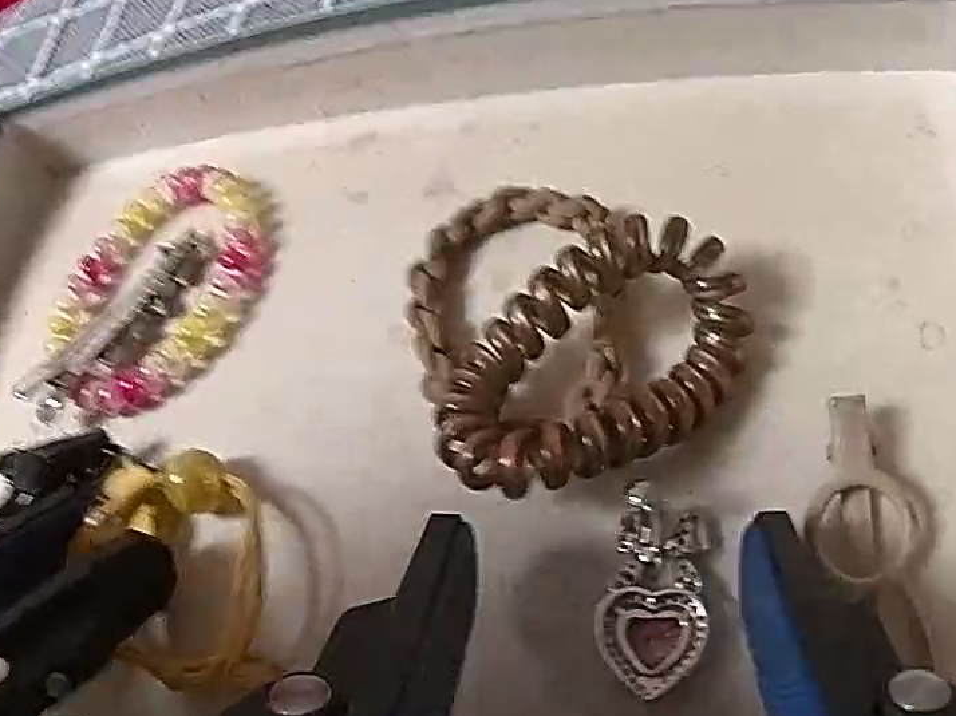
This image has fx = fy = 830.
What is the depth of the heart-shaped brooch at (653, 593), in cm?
13.8
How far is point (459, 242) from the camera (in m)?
0.171
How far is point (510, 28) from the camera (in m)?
0.182
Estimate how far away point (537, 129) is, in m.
0.191
